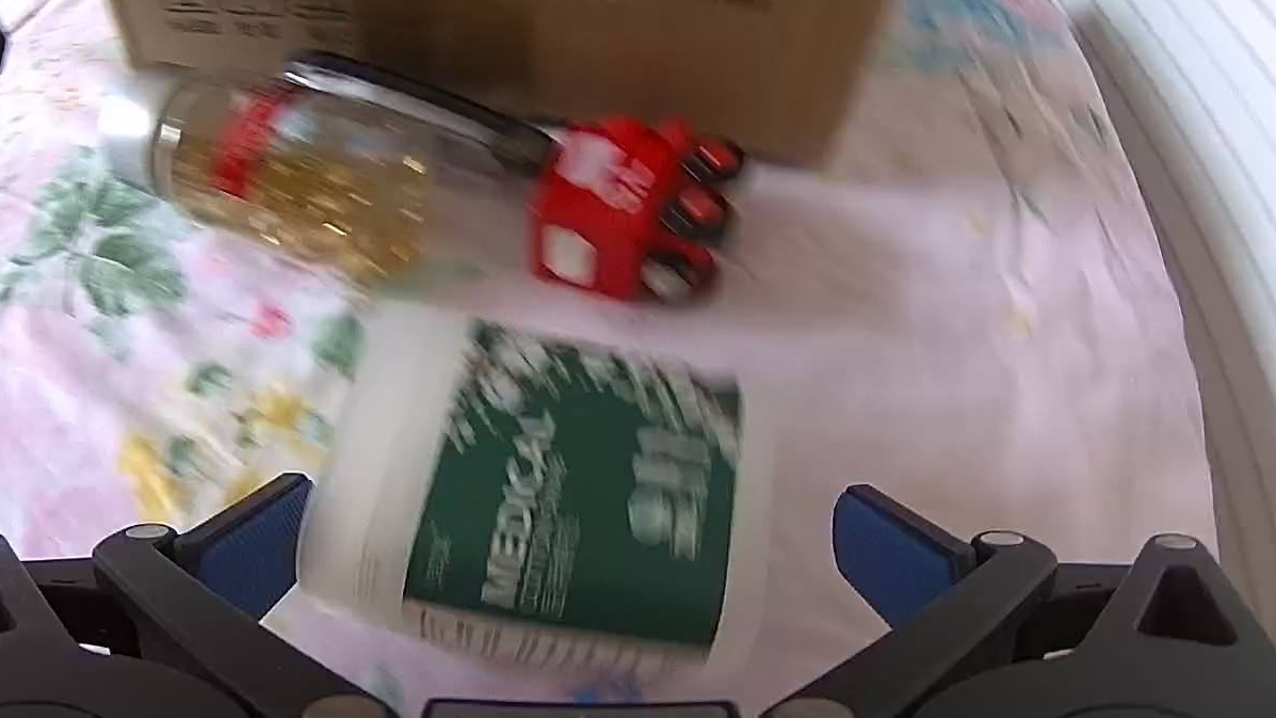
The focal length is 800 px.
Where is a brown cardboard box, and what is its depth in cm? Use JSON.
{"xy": [539, 1], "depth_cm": 21.0}
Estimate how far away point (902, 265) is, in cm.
23.0
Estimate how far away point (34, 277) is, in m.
0.20
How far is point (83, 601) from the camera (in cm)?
7.4
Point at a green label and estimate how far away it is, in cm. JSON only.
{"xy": [586, 474], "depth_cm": 11.9}
